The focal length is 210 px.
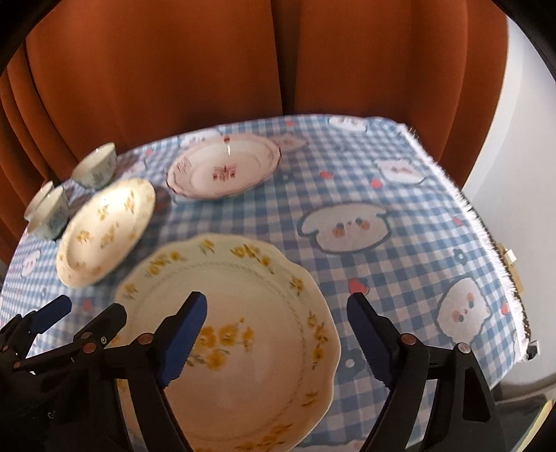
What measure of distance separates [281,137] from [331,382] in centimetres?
40.8

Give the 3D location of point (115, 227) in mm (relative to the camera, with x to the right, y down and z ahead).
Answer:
(-248, -16, 261)

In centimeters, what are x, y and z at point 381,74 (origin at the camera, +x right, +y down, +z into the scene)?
(24.7, -38.5, 34.6)

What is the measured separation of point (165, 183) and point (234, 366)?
31.1cm

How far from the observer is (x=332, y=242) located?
0.236m

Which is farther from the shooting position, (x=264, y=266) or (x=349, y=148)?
(x=349, y=148)

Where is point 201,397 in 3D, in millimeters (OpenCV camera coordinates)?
(-64, 136, 137)

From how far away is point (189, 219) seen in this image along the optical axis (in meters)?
0.271

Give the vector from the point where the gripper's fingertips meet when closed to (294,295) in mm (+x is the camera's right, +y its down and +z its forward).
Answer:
(14, 11, 47)

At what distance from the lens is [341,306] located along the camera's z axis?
0.191m

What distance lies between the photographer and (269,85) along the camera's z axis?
36.5 cm

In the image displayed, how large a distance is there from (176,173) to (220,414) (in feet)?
1.031

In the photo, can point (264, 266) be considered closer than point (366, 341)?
No

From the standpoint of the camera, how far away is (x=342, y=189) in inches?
11.47

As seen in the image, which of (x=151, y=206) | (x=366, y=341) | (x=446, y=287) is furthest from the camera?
(x=151, y=206)

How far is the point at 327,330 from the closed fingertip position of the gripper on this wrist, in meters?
0.052

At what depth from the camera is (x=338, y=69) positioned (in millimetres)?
344

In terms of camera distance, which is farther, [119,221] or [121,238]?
[119,221]

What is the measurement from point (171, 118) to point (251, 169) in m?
0.281

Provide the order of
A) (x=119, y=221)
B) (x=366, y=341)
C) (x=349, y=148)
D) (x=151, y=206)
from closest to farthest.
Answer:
(x=366, y=341) → (x=151, y=206) → (x=119, y=221) → (x=349, y=148)

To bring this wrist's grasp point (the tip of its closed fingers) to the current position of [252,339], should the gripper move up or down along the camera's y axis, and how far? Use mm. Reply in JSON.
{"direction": "down", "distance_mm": 51}

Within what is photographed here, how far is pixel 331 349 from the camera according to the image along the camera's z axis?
0.448 feet

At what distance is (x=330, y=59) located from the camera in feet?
1.068

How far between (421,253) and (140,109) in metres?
0.601

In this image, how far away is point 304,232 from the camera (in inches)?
9.74

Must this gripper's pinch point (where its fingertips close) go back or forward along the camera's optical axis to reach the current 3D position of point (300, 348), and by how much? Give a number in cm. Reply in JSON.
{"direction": "forward", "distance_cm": 2.6}

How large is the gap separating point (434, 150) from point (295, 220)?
0.421 m
